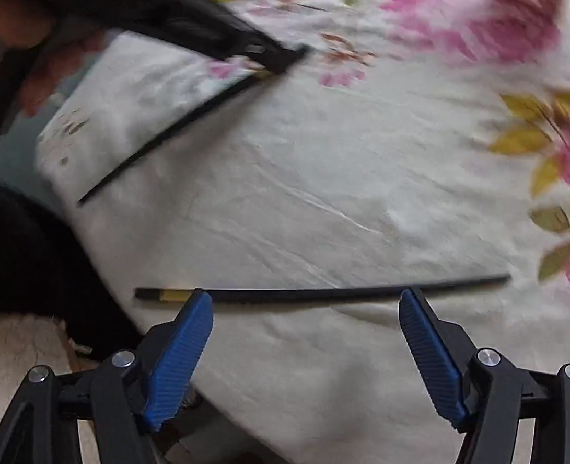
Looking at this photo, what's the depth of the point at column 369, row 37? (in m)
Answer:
The camera is 0.17 meters from the point at column 369, row 37.
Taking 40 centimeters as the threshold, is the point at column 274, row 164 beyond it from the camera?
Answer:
no
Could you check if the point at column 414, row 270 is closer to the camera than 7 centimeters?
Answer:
no
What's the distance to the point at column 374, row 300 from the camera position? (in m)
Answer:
Looks like 0.13 meters.
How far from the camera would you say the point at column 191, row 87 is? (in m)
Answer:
0.19 meters.
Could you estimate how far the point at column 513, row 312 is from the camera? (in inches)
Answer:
Somewhere near 4 inches.
